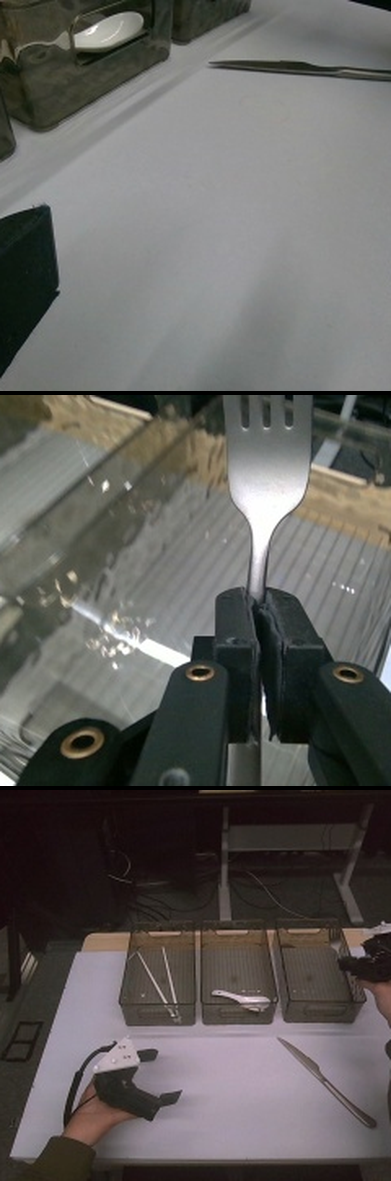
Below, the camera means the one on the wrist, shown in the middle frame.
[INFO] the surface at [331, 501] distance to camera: 10.7 inches.
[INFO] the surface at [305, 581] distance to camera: 9.7 inches.
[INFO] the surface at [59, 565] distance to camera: 7.0 inches.
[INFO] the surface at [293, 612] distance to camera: 3.4 inches.
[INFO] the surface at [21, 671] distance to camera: 8.7 inches.
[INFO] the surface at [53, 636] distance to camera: 7.8 inches.
